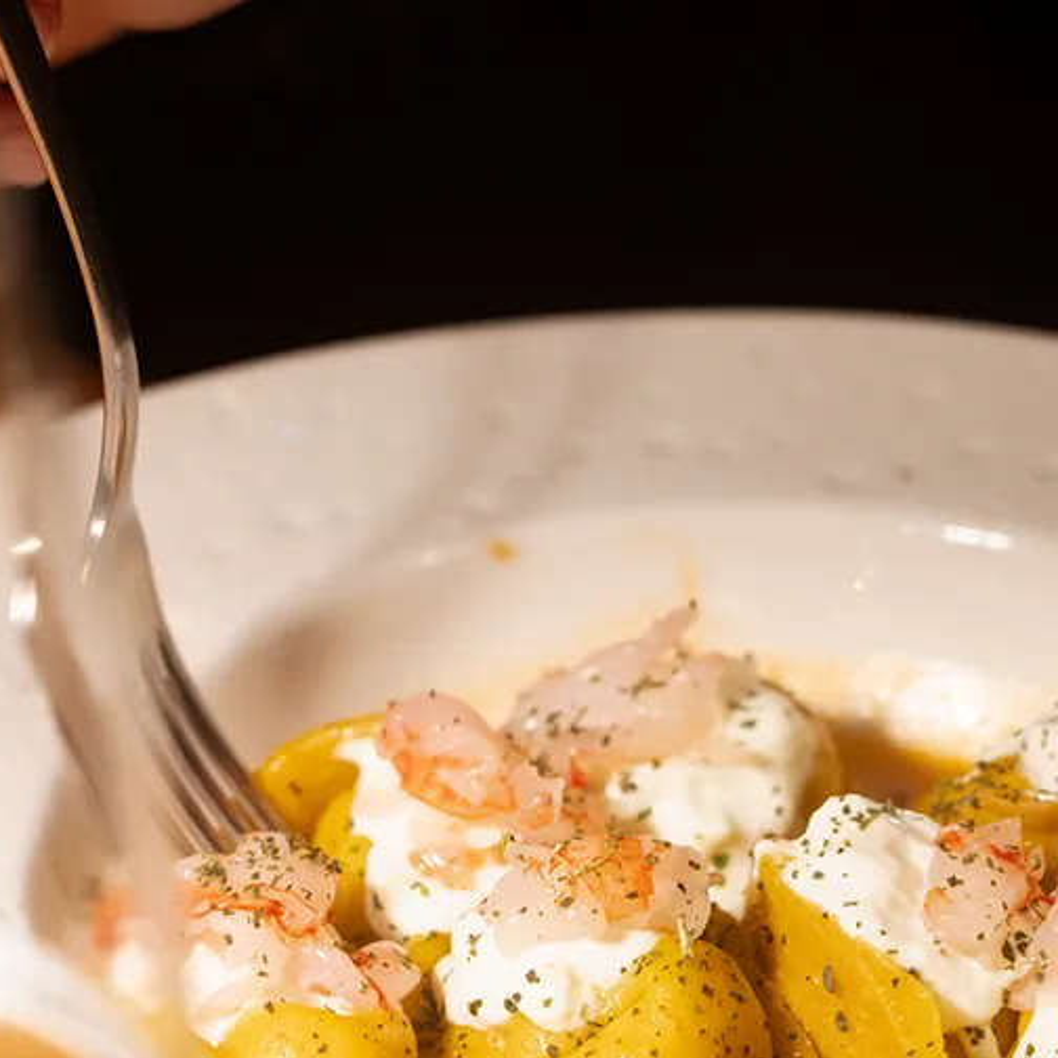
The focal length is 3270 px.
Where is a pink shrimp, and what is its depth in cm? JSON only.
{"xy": [628, 702], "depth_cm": 41.5}
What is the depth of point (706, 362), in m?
0.477
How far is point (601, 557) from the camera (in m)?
0.454
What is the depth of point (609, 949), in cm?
37.6
